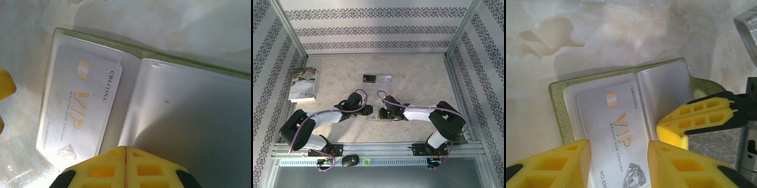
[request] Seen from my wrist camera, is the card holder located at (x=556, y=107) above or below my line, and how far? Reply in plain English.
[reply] 6 mm up.
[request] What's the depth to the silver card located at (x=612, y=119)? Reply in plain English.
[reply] I'd say 133 mm.
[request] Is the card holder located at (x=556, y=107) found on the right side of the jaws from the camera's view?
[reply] nope
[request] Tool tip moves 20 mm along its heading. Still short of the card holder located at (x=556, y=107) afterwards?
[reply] yep
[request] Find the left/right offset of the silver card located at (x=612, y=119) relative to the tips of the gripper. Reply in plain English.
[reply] 5 mm left.
